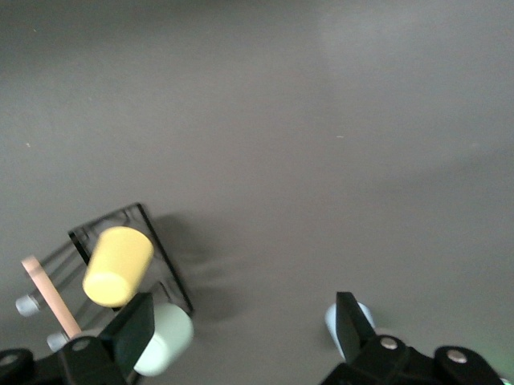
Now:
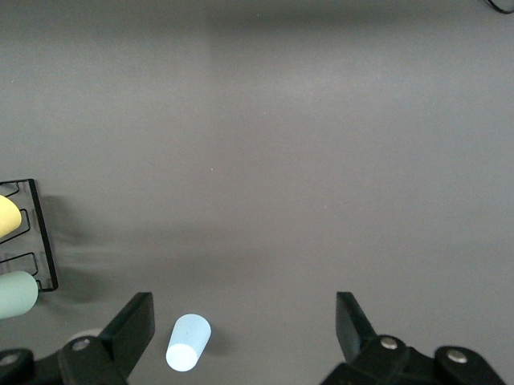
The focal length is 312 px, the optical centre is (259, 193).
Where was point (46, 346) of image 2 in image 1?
[196, 373]
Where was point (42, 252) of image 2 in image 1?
[169, 278]
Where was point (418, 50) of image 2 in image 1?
out of view
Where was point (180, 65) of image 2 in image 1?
[279, 21]
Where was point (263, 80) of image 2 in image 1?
[381, 12]
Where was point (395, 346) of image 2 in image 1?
on the gripper
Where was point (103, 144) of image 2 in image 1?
[208, 142]
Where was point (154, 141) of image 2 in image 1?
[267, 121]
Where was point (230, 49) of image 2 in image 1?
out of view
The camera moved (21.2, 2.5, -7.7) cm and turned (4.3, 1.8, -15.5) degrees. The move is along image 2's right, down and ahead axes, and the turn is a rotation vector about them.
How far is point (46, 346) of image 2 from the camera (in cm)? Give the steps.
In image 1: (196, 373)
Lens distortion: small
Without the rotation = (196, 373) rotated by (-4.3, -1.8, 15.5) degrees = (131, 381)
Shift in x = 131 - 46 = 85 px
Pixels from centre = 131 - 259 = -128 px
Depth = (focal length * move right - pixels from centre * move ahead) / shift = (312 * 21.2 - (-128) * (-7.7)) / 85 = (6614.4 - 985.6) / 85 = 5628.8 / 85 = 66.2 cm
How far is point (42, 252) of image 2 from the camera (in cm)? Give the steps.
In image 1: (169, 278)
Lens distortion: small
Without the rotation = (169, 278) rotated by (-4.3, -1.8, 15.5) degrees = (133, 275)
Shift in x = 133 - 42 = 91 px
Pixels from centre = 133 - 259 = -126 px
Depth = (focal length * move right - pixels from centre * move ahead) / shift = (312 * 21.2 - (-126) * (-7.7)) / 91 = (6614.4 - 970.2) / 91 = 5644.2 / 91 = 62.0 cm
